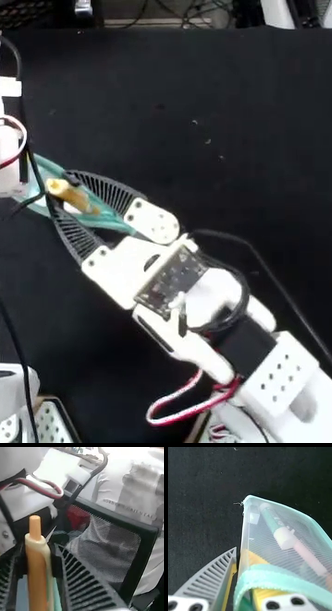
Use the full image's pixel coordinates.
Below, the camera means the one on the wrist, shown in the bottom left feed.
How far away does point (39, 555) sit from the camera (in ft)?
0.404

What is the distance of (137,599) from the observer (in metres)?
0.808

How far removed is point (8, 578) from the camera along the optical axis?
100mm

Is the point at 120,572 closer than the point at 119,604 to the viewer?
No

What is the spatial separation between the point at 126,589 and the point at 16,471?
1.968 feet

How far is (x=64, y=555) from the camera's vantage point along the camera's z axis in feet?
0.401

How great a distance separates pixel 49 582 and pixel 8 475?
7.5 centimetres

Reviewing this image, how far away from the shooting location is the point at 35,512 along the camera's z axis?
16.2 centimetres

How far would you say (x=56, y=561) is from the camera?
12.3 cm

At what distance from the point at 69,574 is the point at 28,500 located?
7.4 cm

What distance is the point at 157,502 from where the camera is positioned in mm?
703

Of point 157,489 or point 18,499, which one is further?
point 157,489

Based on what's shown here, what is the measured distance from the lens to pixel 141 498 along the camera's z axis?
713mm

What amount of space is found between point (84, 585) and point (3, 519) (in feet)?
0.260

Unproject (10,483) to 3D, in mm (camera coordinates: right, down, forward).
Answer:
(-49, -31, 146)

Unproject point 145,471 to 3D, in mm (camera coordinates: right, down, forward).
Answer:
(195, -180, 702)

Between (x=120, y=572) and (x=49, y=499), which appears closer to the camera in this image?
(x=49, y=499)
